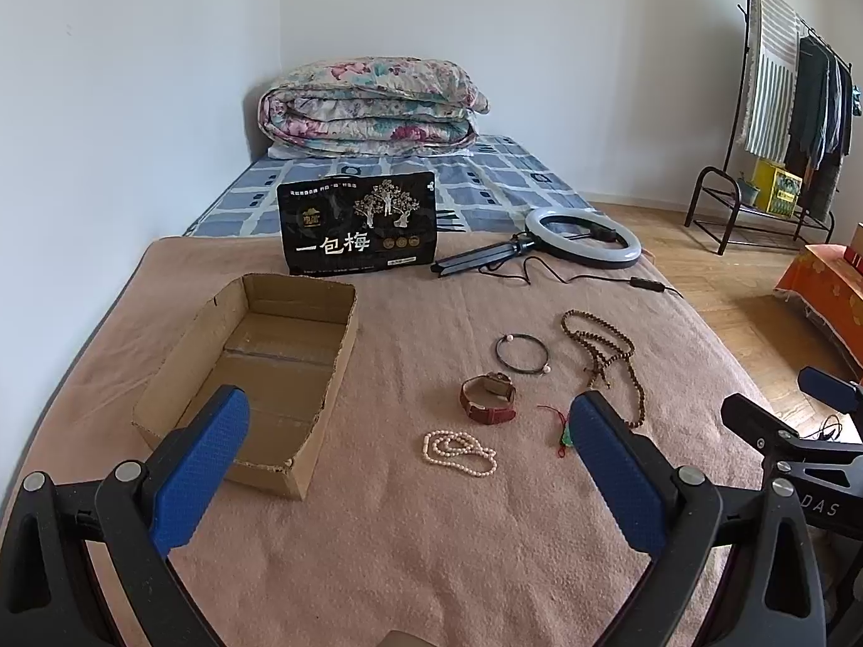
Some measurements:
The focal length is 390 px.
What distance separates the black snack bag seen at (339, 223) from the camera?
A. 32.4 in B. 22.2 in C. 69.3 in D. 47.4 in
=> B.
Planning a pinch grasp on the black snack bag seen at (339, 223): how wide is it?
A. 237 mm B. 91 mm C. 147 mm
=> C.
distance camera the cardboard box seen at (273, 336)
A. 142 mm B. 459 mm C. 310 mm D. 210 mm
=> B.
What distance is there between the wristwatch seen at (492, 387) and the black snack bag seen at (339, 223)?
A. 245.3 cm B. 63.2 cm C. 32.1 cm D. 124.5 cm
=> C.
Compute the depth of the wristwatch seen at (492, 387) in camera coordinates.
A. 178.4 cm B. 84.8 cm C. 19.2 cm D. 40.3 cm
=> D.
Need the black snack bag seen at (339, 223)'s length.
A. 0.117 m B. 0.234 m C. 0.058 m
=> B.
